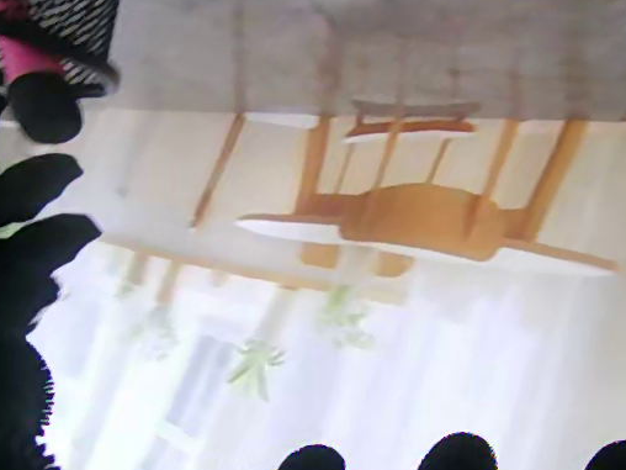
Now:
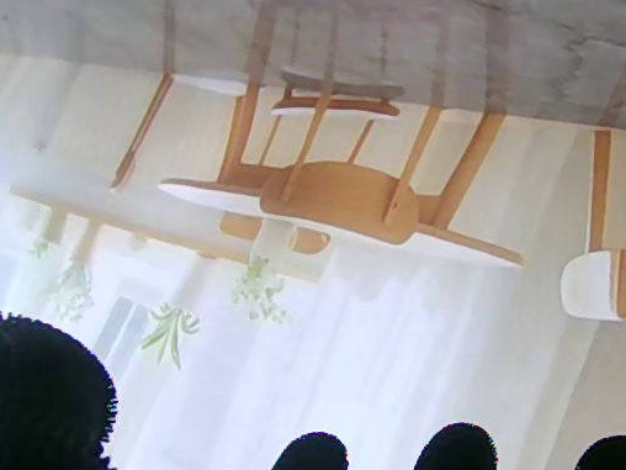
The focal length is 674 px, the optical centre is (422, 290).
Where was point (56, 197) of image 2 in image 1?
[138, 241]
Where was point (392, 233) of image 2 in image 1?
[477, 250]
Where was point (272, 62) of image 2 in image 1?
[344, 88]
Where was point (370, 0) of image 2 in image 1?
[455, 4]
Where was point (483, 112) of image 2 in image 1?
[564, 120]
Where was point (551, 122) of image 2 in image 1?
out of view
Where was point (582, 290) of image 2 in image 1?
out of view
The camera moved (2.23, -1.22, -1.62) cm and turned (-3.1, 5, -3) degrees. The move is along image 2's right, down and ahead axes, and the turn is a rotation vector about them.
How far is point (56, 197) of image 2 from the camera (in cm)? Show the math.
In image 1: (138, 241)
Lens distortion: small
Corrected for the turn = (138, 241) rotated by (3.1, -5, 3) degrees = (68, 184)
Disparity in y = 184 - 197 = -13 px
Pixels from centre = 184 - 290 = -106 px
Depth = (focal length × move down - pixels from centre × move ahead) / disparity = (674 × (-1.22) - (-106) × (-1.62)) / (-13) = (-822.28 - 171.72) / (-13) = -994 / (-13) = 76.5 cm
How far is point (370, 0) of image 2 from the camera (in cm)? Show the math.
In image 1: (455, 4)
Lens distortion: small
Corrected for the turn = (455, 4) rotated by (3.1, -5, 3) degrees = (412, -39)
Disparity in x = 412 - 370 = 42 px
Pixels from centre = 412 - 422 = -10 px
Depth = (focal length × move right - pixels from centre × move ahead) / disparity = (674 × 2.23 - (-10) × (-1.62)) / 42 = (1503.02 - 16.2) / 42 = 1486.82 / 42 = 35.4 cm
